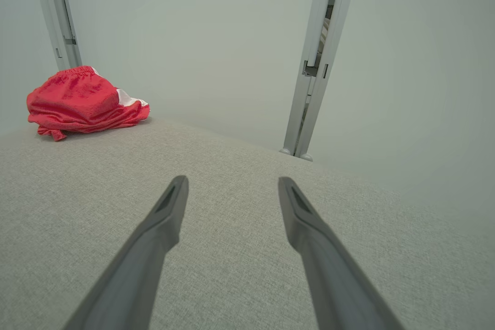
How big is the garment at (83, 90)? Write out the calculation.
True size: about 13.2 cm
Edge pixels: (79, 67), (92, 132)
Size in pixels = sqrt((92 - 79)^2 + (132 - 67)^2) = 66 px
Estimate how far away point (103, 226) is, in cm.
25.0
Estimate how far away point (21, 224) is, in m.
0.250
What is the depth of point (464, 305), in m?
0.192
